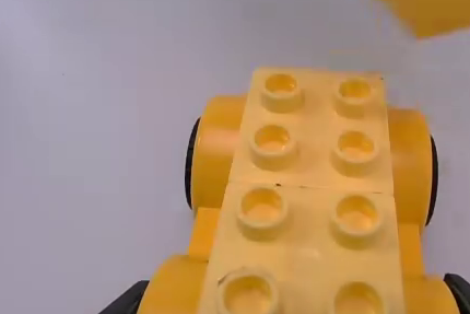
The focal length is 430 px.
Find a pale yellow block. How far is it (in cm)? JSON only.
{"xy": [319, 119], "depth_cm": 9.6}
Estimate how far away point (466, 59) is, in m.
0.18
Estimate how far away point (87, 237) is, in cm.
11.7
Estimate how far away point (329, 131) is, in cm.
9.4
